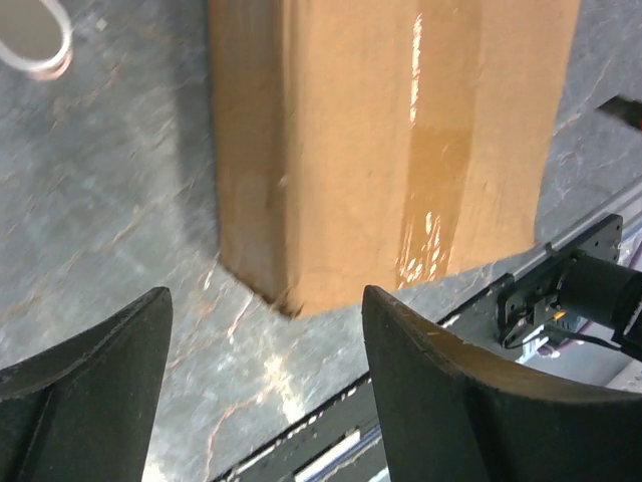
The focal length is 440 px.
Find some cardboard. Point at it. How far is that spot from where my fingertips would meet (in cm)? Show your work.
Where the fingertips would meet: at (265, 297), depth ≈ 14.9 cm
Cardboard: at (386, 97), depth ≈ 19.1 cm
Ahead = object depth − fingertip depth = 19.1 − 14.9 = 4.2 cm
Right of the fingertips ≈ 5.3 cm
Down from the fingertips ≈ -8.2 cm
Distance = √(ahead² + right² + down²) = √(4.2² + 5.3² + (-8.2)²) = 10.6 cm
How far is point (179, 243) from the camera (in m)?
0.25
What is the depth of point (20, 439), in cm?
5.9
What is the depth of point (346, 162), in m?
0.19
